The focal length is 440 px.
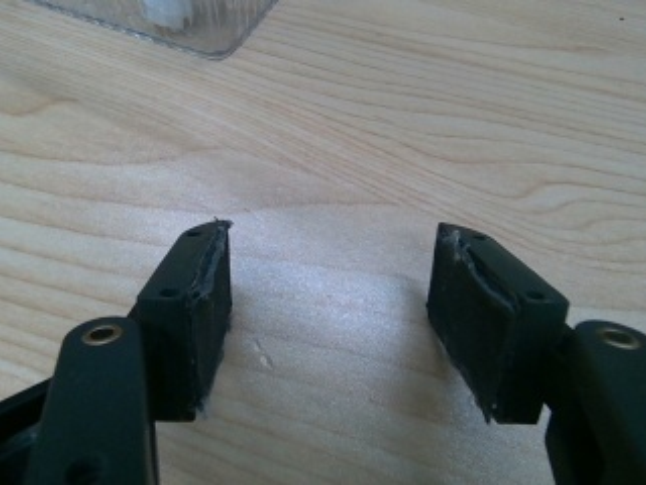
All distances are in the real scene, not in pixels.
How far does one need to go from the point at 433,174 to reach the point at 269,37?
0.08 m

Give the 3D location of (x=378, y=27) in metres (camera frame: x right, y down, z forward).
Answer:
(0.021, -0.080, 0.165)

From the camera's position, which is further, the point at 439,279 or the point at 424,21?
the point at 424,21

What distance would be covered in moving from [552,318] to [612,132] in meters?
0.11

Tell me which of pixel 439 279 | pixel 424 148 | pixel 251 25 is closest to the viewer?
pixel 439 279

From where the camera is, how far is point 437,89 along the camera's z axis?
15.0 cm

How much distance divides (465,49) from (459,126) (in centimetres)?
3.9

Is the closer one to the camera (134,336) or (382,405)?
(134,336)

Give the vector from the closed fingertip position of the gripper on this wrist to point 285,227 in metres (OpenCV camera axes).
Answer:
(-0.012, -0.011, 0.007)

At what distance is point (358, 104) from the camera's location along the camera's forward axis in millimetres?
144

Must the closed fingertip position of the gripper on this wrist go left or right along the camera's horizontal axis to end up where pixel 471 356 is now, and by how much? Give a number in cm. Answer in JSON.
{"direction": "right", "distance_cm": 2.5}

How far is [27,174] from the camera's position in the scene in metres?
0.12

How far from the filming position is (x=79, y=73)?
0.476 feet

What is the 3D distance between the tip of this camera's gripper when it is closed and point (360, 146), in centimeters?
4.4

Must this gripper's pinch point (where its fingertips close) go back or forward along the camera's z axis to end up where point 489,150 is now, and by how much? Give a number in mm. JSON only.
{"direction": "forward", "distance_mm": 25}

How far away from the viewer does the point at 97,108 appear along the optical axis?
138mm

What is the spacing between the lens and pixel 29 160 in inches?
4.96

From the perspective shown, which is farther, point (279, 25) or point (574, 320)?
point (279, 25)

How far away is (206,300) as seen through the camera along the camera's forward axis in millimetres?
73

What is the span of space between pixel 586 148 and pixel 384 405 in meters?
0.10

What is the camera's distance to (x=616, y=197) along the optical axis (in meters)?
0.13

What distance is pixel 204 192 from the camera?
124 mm

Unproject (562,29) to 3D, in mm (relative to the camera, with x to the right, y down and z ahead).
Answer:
(90, -80, 170)

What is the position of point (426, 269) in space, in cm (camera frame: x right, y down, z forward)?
(2.7, 0.7, 11.7)

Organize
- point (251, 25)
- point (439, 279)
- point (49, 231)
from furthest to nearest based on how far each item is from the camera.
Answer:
1. point (251, 25)
2. point (49, 231)
3. point (439, 279)

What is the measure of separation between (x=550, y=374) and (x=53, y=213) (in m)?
0.12
